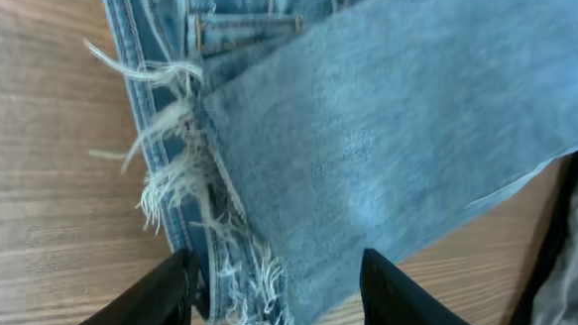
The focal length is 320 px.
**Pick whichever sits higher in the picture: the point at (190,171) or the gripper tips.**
The point at (190,171)

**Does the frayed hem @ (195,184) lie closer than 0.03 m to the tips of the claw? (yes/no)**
No

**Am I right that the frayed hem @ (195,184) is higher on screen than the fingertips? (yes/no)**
Yes

